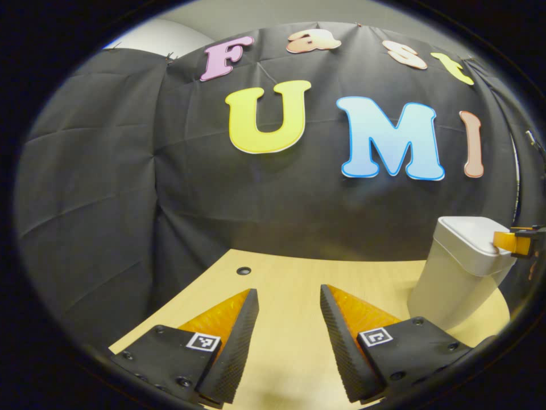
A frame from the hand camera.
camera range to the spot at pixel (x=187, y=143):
751 mm.
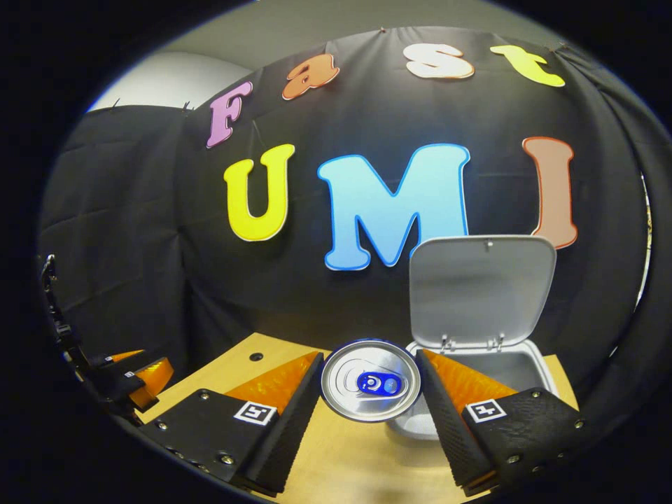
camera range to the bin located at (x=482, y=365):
243 mm.
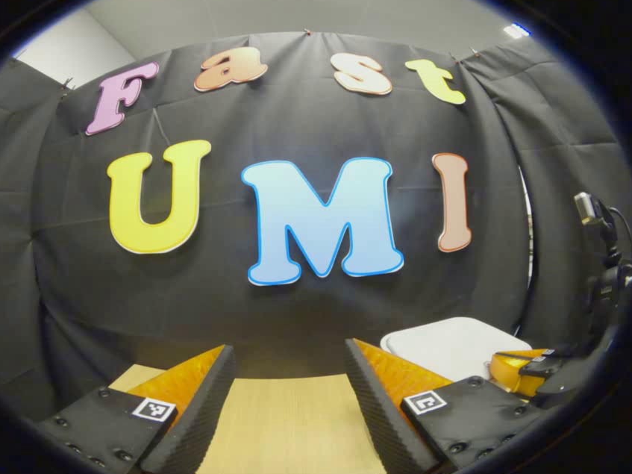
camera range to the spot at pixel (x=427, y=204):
605 mm.
